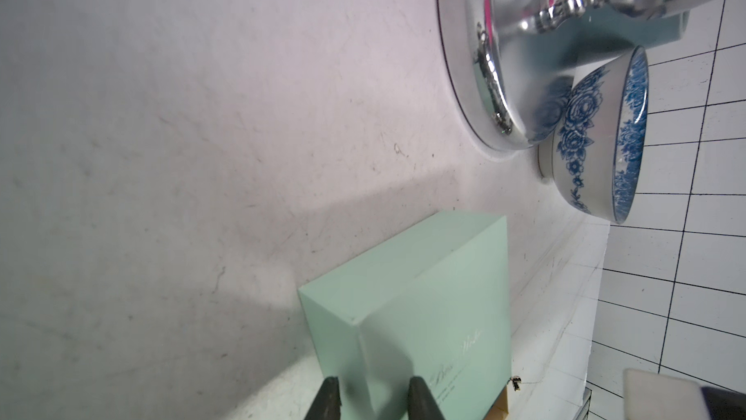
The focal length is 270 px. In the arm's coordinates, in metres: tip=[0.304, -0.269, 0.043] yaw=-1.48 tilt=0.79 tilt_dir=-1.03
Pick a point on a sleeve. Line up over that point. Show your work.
Sleeve: at (429, 309)
Where the gripper would land: (358, 386)
Gap right in the image ≈ 0.021 m
Gap up in the image ≈ 0.024 m
Image right, in the arm's axes = (cos(yaw), sin(yaw)) = (cos(-1.48), sin(-1.48)) = (0.091, -0.996)
Image up, in the arm's axes = (-sin(yaw), cos(yaw)) = (0.996, 0.091)
Move = gap right × image right + gap up × image up = 0.021 × (0.091, -0.996) + 0.024 × (0.996, 0.091) = (0.026, -0.019) m
New position = tip + move = (0.304, -0.269) + (0.026, -0.019) = (0.330, -0.288) m
Length of the move = √(0.026² + (-0.019)²) = 0.032 m
Lined up before the move (within 0.02 m)? 0.032 ≥ 0.02, so no
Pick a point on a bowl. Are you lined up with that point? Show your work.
Bowl: at (599, 128)
Where the gripper would land: (358, 386)
Gap right in the image ≈ 0.184 m
Gap up in the image ≈ 0.100 m
Image right, in the arm's axes = (cos(yaw), sin(yaw)) = (cos(-1.48), sin(-1.48)) = (0.091, -0.996)
Image up, in the arm's axes = (-sin(yaw), cos(yaw)) = (0.996, 0.091)
Move = gap right × image right + gap up × image up = 0.184 × (0.091, -0.996) + 0.100 × (0.996, 0.091) = (0.116, -0.174) m
New position = tip + move = (0.304, -0.269) + (0.116, -0.174) = (0.420, -0.443) m
Length of the move = √(0.116² + (-0.174)²) = 0.209 m
Lined up (within 0.02 m)? 0.209 ≥ 0.02, so no
